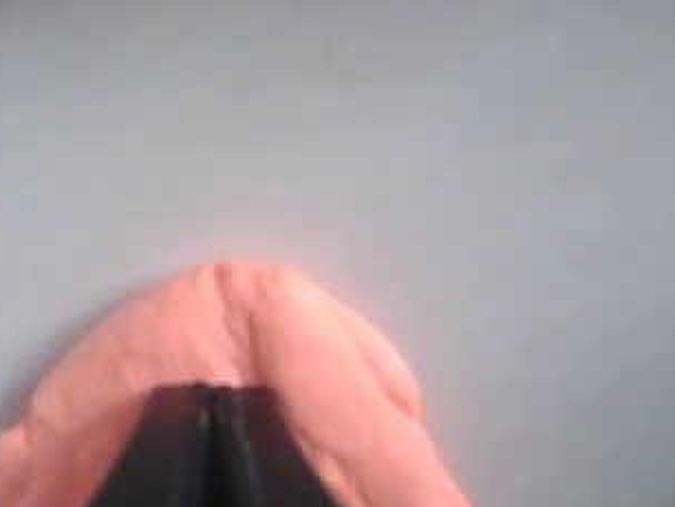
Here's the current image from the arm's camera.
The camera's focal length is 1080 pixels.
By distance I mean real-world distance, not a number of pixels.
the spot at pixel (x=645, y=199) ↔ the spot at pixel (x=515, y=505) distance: 3.4 cm.
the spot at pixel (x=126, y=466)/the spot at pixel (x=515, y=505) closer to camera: The spot at pixel (x=126, y=466).
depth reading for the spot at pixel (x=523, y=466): 11.8 cm.
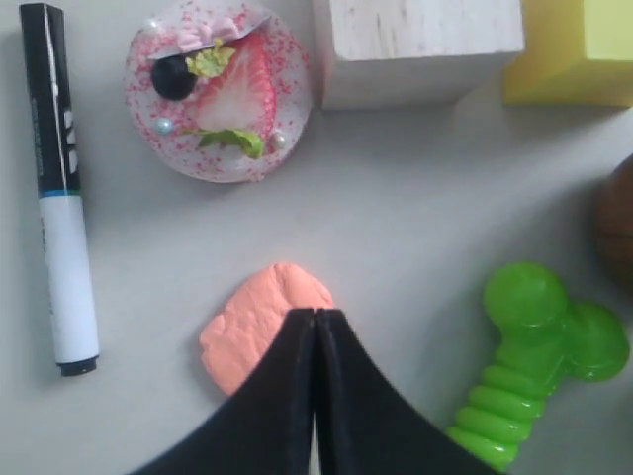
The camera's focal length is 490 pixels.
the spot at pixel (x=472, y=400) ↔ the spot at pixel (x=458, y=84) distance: 12.2 cm.
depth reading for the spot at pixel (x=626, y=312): 21.4 cm.
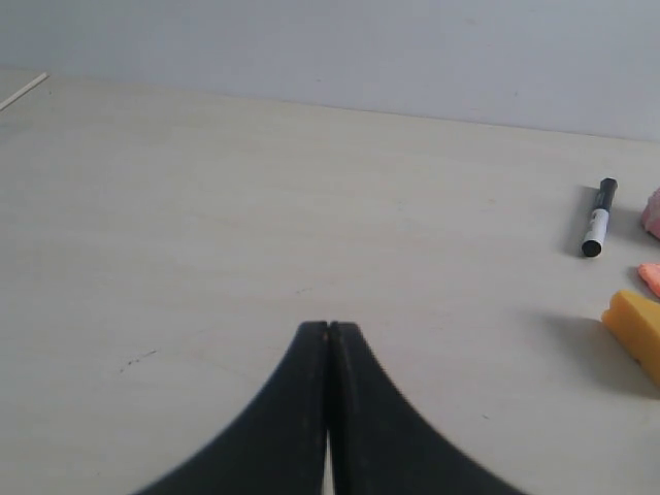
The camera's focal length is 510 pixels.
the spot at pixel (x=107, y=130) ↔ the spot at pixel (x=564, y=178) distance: 50.2 cm.
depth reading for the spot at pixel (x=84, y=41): 63.6 cm.
